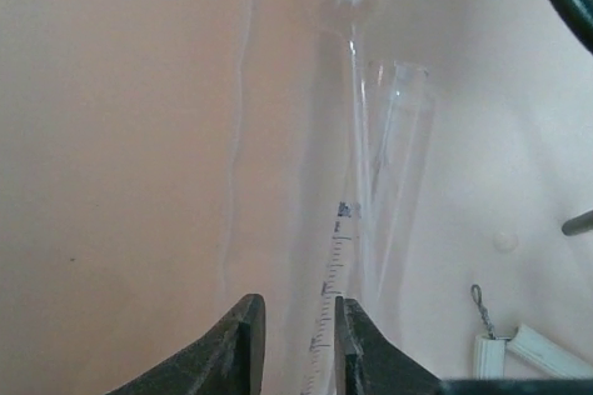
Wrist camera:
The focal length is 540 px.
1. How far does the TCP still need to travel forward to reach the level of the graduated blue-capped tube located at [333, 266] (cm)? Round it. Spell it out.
four centimetres
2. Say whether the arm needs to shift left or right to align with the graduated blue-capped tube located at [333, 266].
right
